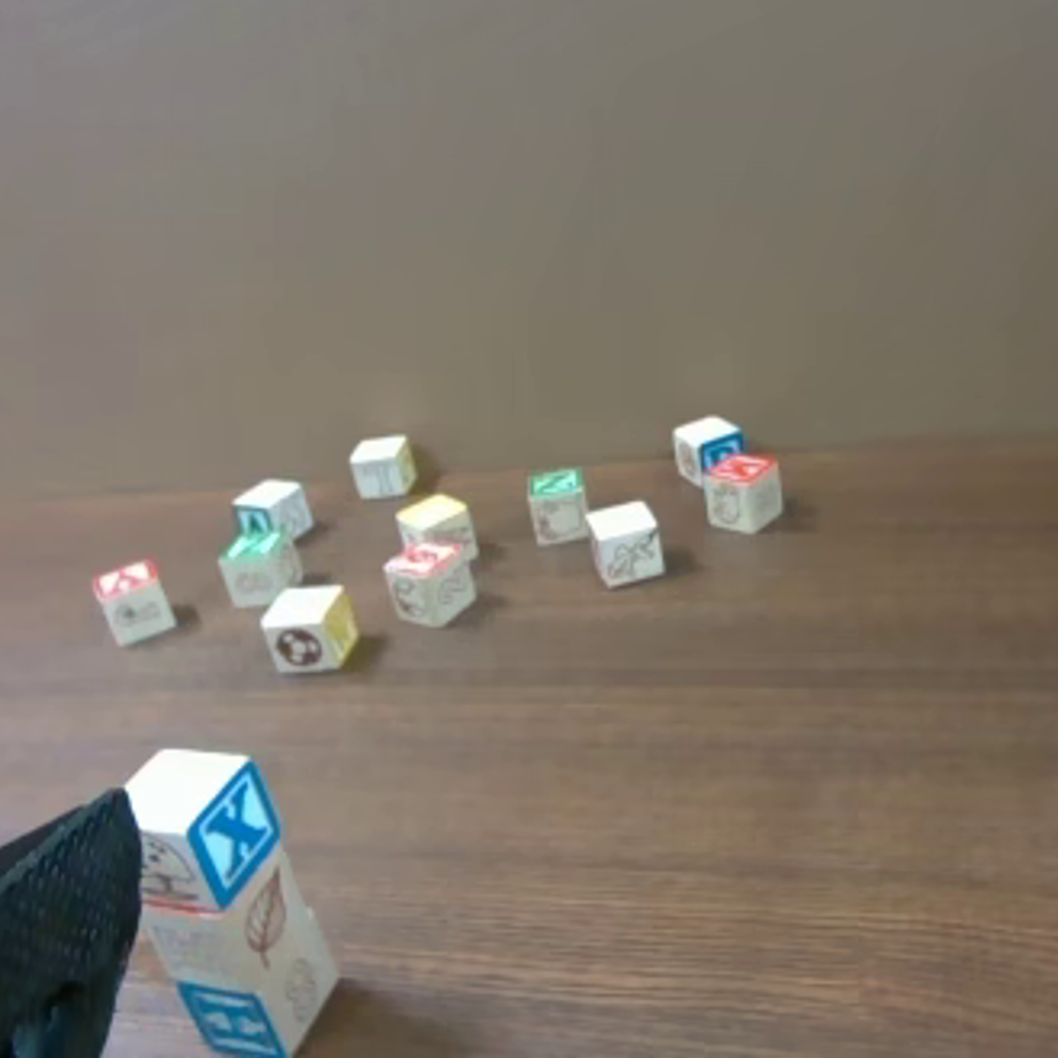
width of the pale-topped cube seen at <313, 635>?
4.0 cm
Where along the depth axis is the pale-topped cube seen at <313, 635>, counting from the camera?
47.9 cm
